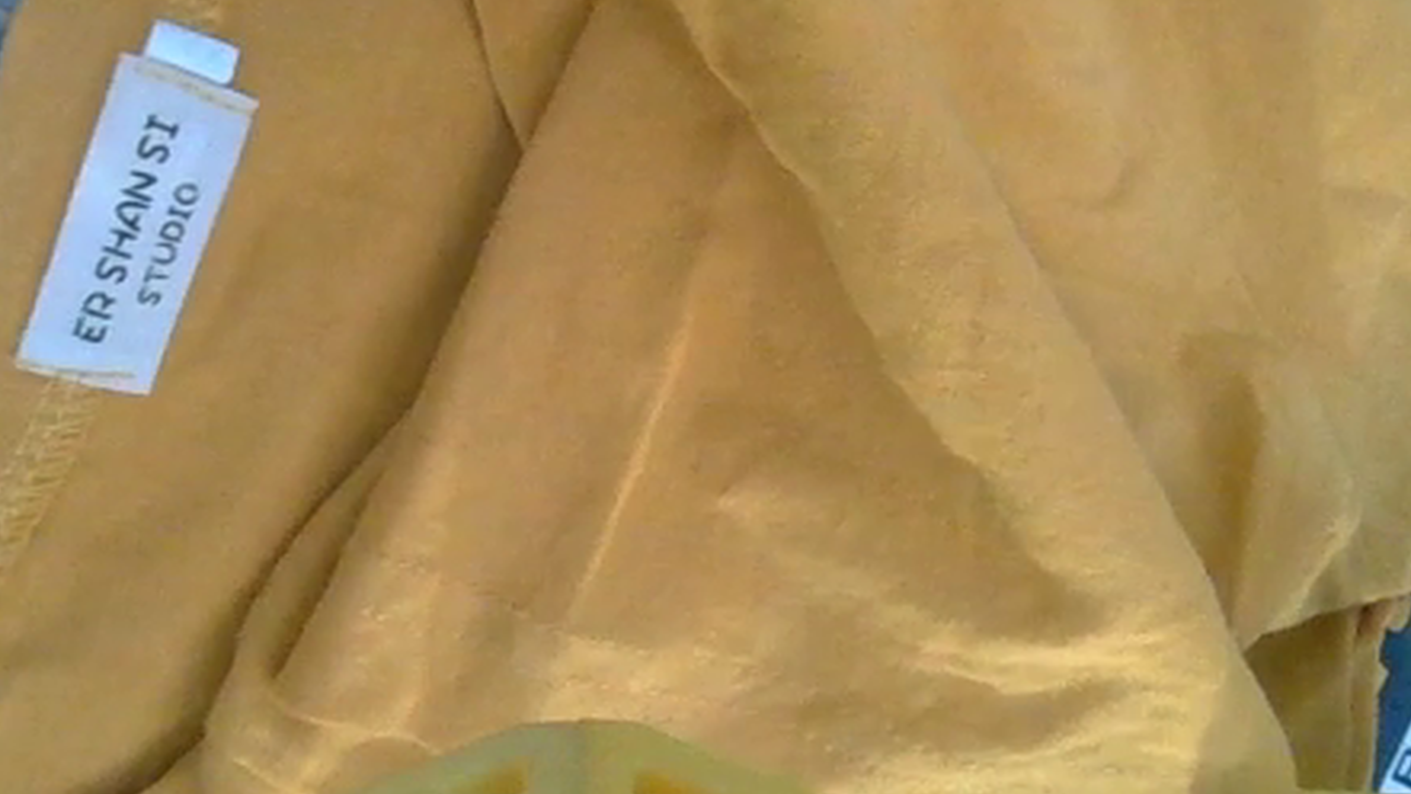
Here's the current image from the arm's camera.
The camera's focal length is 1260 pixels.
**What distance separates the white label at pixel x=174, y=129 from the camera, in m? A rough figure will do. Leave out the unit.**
0.15

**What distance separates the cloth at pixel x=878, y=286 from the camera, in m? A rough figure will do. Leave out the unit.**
0.15

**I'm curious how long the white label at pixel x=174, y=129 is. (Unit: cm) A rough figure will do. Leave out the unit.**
4

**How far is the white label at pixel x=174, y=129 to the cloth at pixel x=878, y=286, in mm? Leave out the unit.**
86

